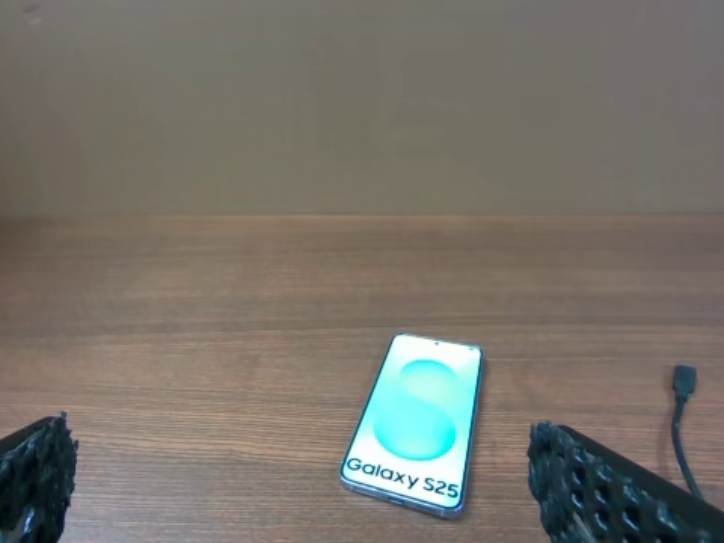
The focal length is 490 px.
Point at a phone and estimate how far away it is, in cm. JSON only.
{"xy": [409, 450], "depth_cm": 29.6}
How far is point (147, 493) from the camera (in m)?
0.281
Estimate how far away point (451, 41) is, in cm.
53.0
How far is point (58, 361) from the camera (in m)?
0.395
